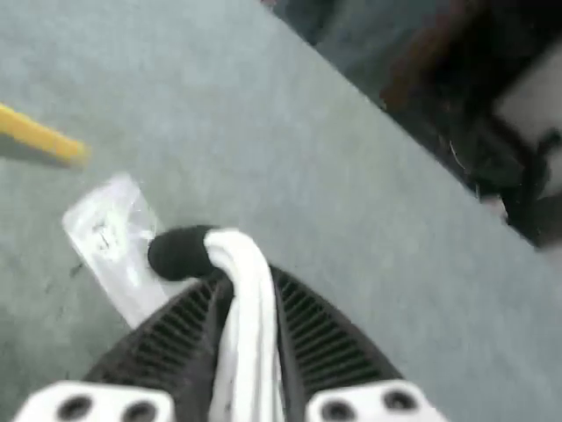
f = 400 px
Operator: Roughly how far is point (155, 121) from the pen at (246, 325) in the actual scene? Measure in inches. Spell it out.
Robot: Thirteen inches
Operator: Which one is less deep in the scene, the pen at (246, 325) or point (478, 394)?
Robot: The pen at (246, 325)
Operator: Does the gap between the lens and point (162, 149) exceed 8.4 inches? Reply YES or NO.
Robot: YES
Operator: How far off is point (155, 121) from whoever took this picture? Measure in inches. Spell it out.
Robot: Sixteen inches
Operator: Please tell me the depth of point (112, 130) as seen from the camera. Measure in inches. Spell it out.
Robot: Fifteen inches
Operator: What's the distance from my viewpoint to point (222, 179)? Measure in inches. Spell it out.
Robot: Sixteen inches
